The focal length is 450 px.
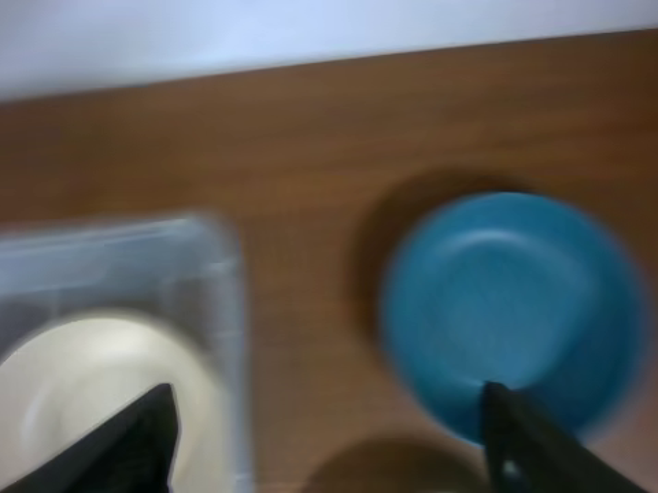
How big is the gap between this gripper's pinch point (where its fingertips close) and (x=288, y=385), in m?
0.31

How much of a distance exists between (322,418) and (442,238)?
0.19 metres

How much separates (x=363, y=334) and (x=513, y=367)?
0.430 feet

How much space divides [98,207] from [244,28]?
21.5cm

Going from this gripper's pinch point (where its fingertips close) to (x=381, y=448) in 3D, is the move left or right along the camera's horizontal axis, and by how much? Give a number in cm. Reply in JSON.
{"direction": "right", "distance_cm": 4.7}

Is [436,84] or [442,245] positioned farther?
[436,84]

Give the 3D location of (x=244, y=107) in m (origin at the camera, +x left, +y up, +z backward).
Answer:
(0.083, 0.136, -0.432)

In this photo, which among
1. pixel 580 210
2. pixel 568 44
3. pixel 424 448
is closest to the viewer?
pixel 424 448

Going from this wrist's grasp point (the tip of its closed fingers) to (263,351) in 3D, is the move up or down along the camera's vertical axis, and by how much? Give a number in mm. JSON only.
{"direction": "down", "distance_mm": 58}

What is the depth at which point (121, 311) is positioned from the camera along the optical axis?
39.4 centimetres

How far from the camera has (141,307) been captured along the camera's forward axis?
394 millimetres

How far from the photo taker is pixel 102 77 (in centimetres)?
42.7

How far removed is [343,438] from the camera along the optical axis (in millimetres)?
379

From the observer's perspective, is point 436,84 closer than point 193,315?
No

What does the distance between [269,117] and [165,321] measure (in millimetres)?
214

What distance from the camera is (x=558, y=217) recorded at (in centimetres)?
37.5

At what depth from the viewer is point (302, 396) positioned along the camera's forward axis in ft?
1.26

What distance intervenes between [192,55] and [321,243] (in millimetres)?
216

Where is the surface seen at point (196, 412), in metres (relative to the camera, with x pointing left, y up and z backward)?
(0.111, -0.139, -0.368)

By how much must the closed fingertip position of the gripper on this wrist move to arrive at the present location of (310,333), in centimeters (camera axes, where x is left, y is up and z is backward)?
(1.4, -4.2, -29.9)

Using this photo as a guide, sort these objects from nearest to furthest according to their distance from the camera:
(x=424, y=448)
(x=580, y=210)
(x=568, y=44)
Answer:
(x=424, y=448) → (x=580, y=210) → (x=568, y=44)

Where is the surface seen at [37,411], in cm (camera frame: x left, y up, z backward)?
(23.9, -13.5, -35.6)

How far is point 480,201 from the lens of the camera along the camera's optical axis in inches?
14.98

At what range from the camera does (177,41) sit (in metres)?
0.40

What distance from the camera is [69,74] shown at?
0.42m

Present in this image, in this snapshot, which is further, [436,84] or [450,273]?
[436,84]

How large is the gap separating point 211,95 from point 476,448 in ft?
1.32
